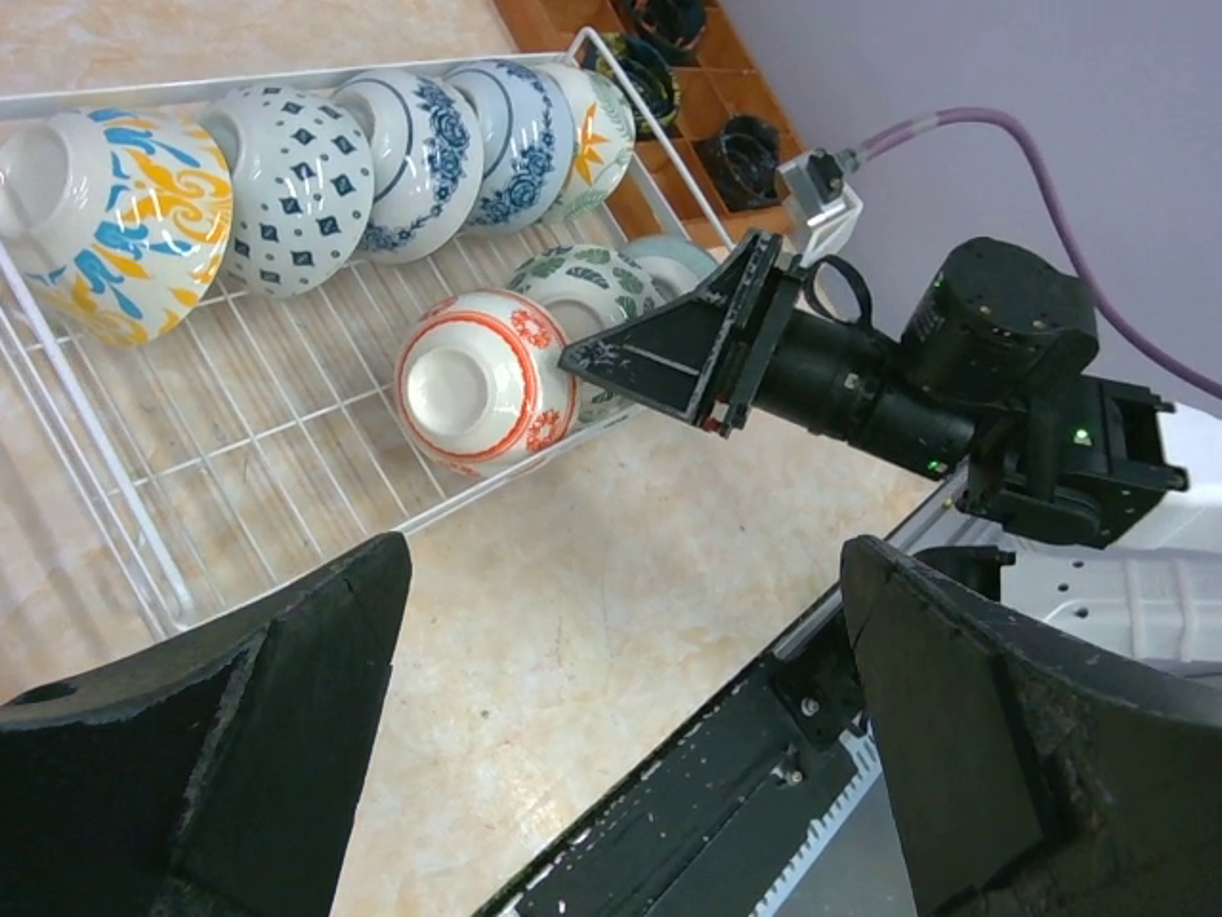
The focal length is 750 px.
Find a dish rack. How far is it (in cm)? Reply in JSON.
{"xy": [231, 449], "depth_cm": 43.6}
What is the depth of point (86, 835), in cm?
6.3
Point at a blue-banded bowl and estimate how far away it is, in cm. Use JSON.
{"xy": [527, 132], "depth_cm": 46.4}
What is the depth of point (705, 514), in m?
0.60
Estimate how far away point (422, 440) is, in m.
0.42
